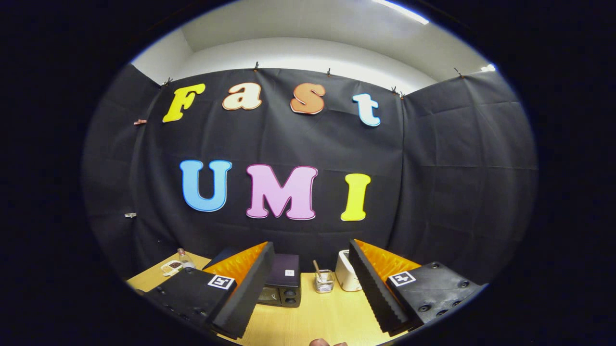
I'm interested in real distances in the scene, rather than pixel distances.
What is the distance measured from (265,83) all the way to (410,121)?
1.000 m

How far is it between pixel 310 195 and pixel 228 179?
16.72 inches

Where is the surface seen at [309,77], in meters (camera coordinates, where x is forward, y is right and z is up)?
(0.775, -0.020, 0.703)

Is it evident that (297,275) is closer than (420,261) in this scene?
Yes

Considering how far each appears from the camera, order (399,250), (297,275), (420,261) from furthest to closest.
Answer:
(399,250) → (420,261) → (297,275)

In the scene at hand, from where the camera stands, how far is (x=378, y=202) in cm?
84.1

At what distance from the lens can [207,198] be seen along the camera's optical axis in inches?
26.35

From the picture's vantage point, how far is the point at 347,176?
807 millimetres

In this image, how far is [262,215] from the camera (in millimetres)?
724

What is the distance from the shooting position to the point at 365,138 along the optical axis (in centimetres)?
83.9

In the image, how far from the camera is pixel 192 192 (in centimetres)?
64.9

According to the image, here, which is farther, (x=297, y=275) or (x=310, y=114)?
(x=310, y=114)

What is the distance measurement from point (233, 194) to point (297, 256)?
17.87 inches

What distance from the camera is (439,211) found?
63.2 centimetres

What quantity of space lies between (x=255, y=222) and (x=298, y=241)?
0.835ft

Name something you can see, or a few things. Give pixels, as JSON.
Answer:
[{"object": "table", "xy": [322, 317]}]

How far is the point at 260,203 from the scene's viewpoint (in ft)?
2.375

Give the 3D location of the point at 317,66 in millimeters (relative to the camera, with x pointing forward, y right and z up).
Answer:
(822, 35, 881)
